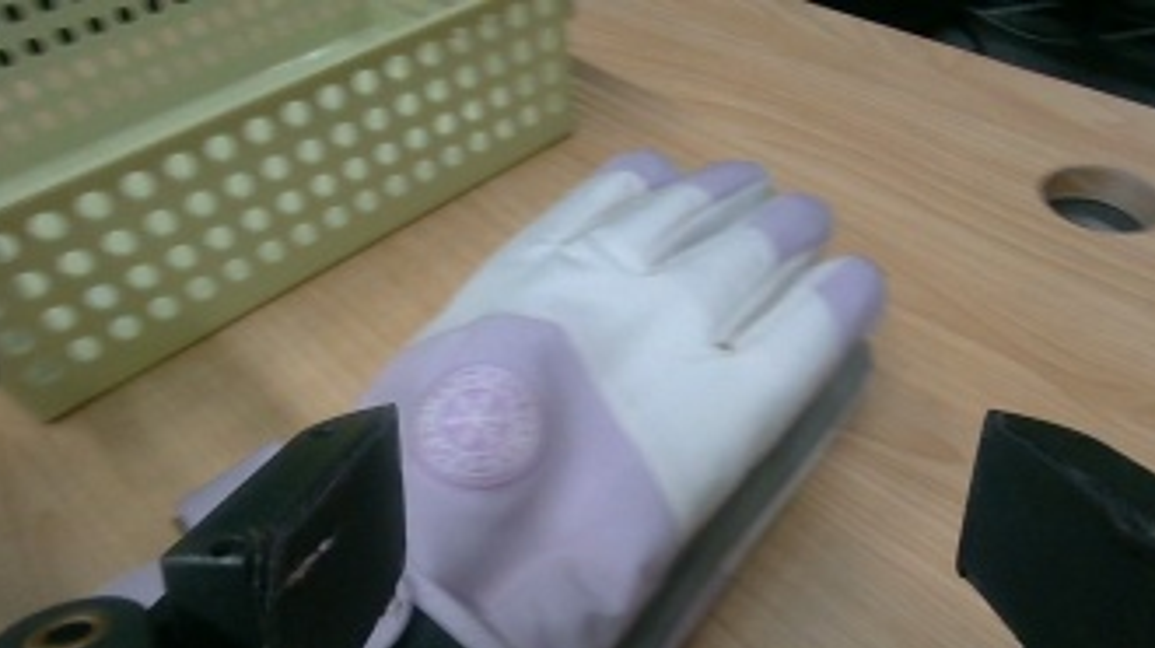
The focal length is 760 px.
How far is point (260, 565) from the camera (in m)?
0.064
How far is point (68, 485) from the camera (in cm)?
26.0
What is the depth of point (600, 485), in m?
0.170
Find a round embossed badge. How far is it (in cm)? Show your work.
Position in the image: (477, 429)
Edge pixels: (418, 425), (540, 425)
Size in the image = 540 - 418 = 122 px
Actual size: about 2.7 cm
Depth = focal length * actual size / size in the image = 760 * 2.7 / 122 = 16.8 cm
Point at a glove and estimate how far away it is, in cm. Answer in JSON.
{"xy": [621, 359], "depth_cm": 18.6}
